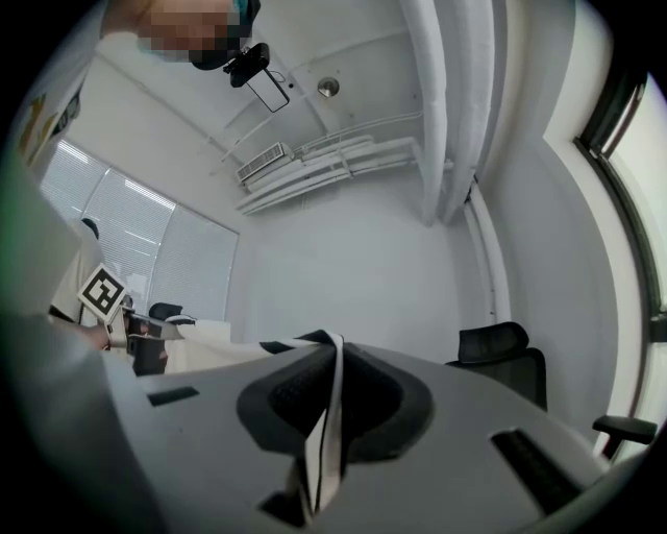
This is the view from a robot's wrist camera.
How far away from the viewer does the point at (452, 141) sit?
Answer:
Approx. 1.22 m.
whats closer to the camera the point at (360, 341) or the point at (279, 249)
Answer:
The point at (360, 341).
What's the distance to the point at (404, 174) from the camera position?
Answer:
Approx. 1.83 m.
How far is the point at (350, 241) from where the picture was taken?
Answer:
Approx. 1.87 m.
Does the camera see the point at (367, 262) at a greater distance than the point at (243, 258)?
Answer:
No.
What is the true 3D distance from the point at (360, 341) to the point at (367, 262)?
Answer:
Approx. 0.84 m.
